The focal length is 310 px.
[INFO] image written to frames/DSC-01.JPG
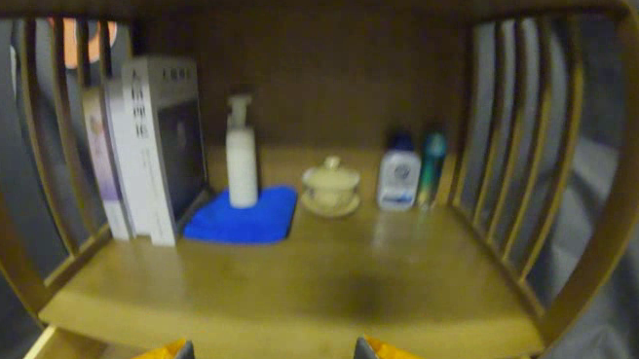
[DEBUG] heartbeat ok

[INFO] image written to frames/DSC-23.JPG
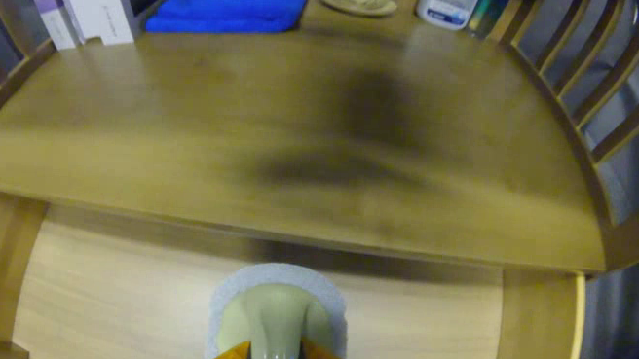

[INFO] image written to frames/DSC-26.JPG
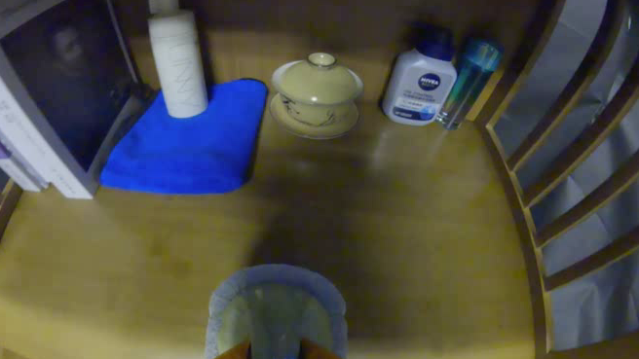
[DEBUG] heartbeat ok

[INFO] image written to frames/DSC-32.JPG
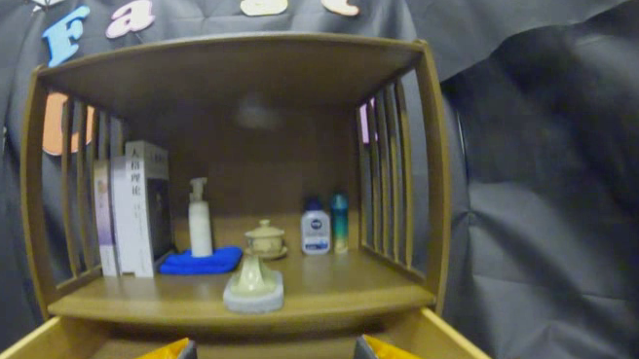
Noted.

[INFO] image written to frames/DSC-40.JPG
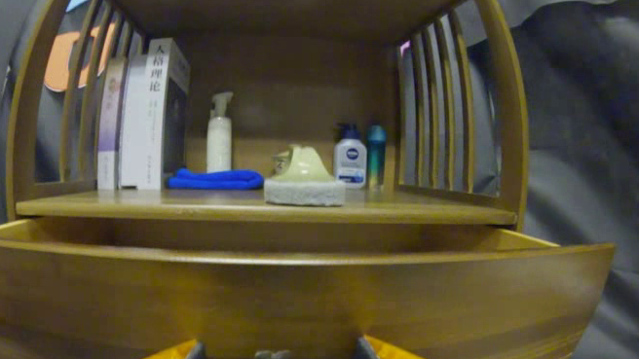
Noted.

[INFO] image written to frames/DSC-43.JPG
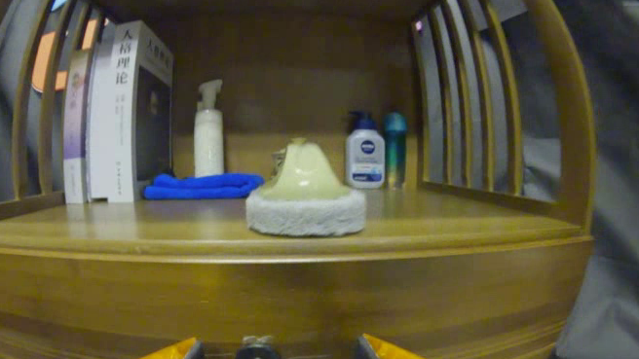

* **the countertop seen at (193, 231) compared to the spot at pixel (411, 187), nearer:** the countertop seen at (193, 231)
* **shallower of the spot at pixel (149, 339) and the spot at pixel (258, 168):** the spot at pixel (149, 339)
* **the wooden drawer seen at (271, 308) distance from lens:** 151 millimetres
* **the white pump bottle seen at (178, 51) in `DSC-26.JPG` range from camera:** 239 millimetres
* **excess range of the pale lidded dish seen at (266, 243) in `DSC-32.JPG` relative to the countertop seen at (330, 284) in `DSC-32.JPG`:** 151 millimetres
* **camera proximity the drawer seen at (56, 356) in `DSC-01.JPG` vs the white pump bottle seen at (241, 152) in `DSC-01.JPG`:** the drawer
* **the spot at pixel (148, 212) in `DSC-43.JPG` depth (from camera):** 247 millimetres
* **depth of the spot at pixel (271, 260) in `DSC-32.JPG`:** 596 millimetres
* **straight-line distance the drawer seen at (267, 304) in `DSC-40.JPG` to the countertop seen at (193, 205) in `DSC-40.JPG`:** 140 millimetres
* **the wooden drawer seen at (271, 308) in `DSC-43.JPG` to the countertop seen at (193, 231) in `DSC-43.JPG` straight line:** 76 millimetres
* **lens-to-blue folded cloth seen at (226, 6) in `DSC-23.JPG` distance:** 233 millimetres
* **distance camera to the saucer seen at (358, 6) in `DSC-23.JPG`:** 276 millimetres
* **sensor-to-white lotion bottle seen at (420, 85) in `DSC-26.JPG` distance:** 283 millimetres
